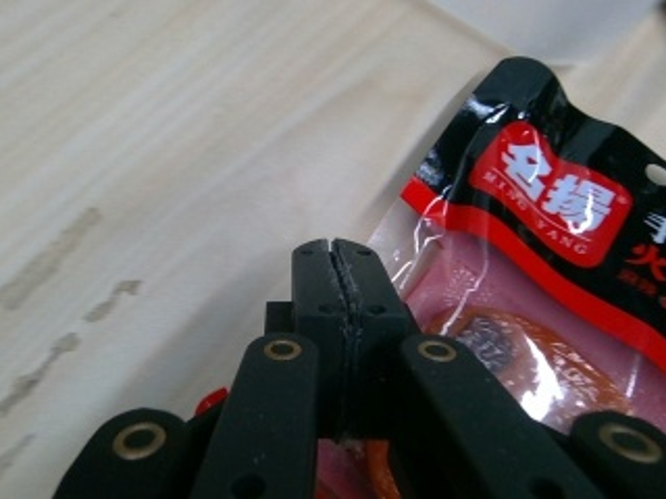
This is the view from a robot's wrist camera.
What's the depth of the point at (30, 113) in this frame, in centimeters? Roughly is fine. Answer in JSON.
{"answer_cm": 15}
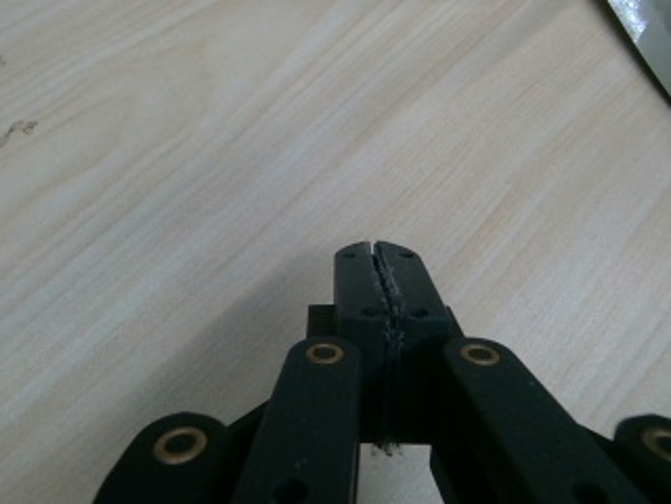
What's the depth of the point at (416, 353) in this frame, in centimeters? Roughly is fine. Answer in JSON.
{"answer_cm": 8}
